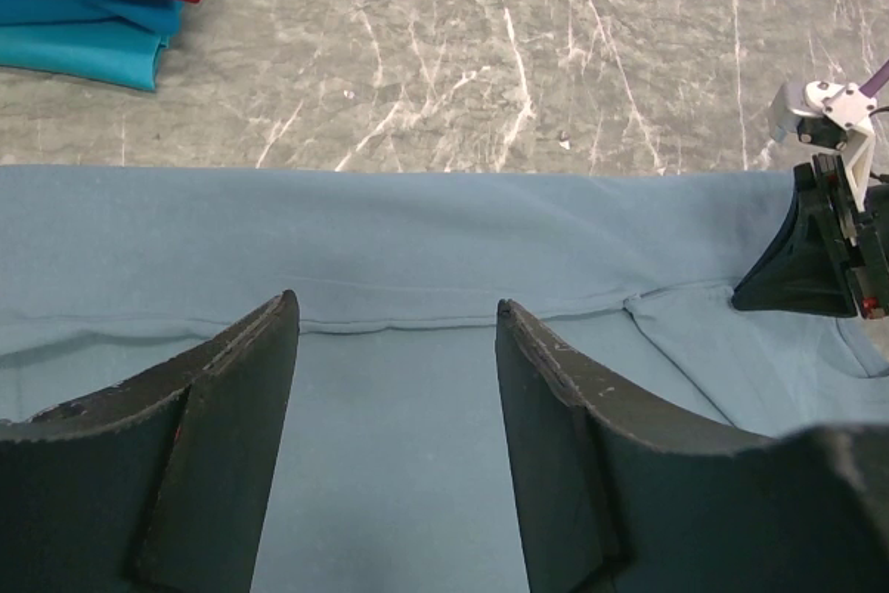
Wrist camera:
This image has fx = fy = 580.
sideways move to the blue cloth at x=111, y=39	17cm to the left
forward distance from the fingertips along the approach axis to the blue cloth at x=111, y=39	22cm
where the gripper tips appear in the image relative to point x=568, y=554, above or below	above
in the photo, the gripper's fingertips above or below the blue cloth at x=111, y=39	below
